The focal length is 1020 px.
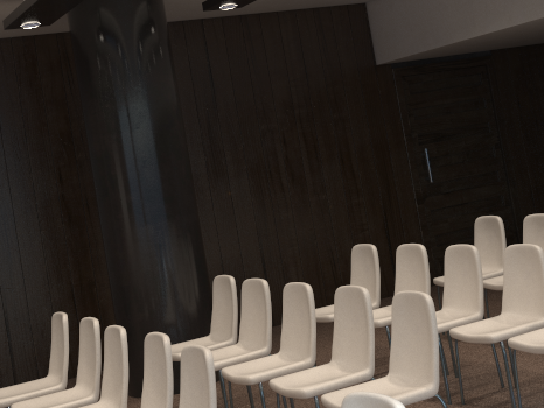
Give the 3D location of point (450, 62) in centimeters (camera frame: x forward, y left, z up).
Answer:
(1144, -201, 160)

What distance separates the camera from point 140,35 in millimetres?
7988

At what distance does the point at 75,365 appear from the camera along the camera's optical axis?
31.1 ft

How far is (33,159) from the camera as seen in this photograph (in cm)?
936

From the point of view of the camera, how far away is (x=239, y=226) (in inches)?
404

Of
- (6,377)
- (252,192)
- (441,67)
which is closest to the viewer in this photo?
(6,377)

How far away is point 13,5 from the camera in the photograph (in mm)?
7731

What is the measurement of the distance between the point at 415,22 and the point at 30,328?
15.6ft

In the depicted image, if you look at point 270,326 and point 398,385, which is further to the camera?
point 270,326

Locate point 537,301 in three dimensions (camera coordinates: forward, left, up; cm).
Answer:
(624, -160, -58)

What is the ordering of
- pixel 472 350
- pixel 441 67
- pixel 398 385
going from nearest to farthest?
1. pixel 398 385
2. pixel 472 350
3. pixel 441 67

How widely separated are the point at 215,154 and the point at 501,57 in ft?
12.5

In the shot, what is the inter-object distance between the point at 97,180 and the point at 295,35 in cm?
332

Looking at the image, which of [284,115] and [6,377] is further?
[284,115]

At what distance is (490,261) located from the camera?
8.50 meters

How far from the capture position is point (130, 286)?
8.07m

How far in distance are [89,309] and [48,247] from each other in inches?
27.0

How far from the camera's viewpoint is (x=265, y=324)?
22.3 feet

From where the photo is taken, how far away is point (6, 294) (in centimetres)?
923

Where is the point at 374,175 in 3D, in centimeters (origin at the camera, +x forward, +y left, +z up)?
(1096, -109, 31)

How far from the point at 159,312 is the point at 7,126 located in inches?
98.0

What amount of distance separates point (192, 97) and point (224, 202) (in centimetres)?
109
